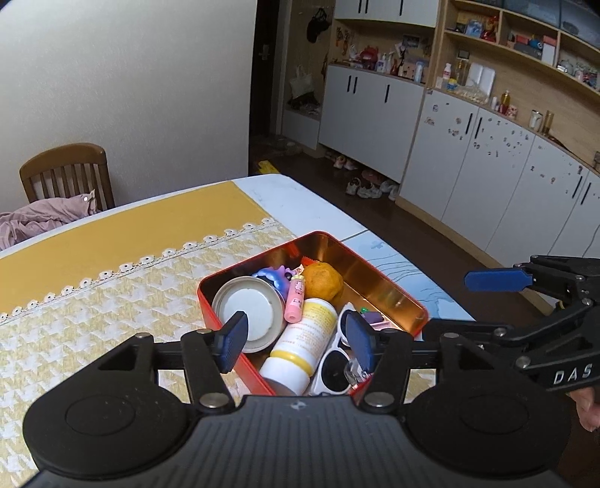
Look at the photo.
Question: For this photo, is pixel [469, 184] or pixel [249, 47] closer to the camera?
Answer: pixel [249, 47]

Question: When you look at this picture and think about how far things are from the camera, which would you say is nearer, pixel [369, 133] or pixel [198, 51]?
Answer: pixel [198, 51]

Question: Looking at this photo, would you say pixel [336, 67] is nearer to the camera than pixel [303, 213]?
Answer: no

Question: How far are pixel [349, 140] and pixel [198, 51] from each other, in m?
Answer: 1.64m

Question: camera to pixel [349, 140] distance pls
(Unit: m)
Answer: 2.28m

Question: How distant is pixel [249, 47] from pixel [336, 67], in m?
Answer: 1.36m

